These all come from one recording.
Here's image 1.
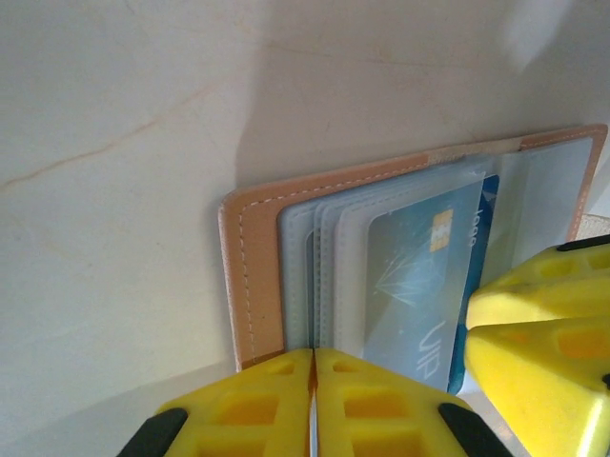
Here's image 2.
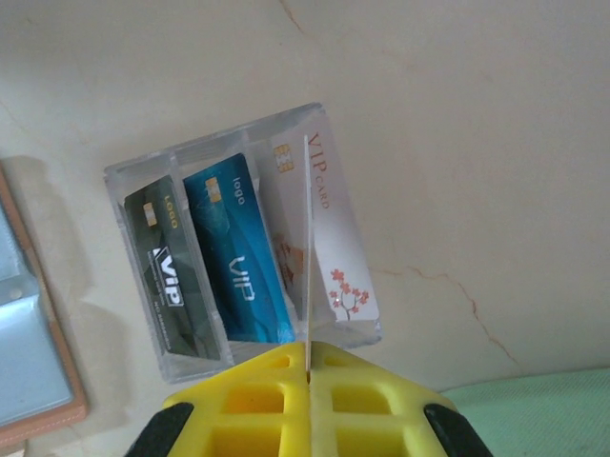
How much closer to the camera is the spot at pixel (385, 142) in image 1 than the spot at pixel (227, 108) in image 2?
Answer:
4.6 in.
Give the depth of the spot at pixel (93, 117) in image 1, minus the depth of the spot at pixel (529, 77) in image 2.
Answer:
-6.2 in.
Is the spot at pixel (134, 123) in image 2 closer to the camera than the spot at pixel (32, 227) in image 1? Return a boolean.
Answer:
False
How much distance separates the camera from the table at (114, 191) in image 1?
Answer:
2.5 in.
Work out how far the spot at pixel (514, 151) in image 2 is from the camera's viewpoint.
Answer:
8.5 in.
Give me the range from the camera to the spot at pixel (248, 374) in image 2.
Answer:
2.9 in.
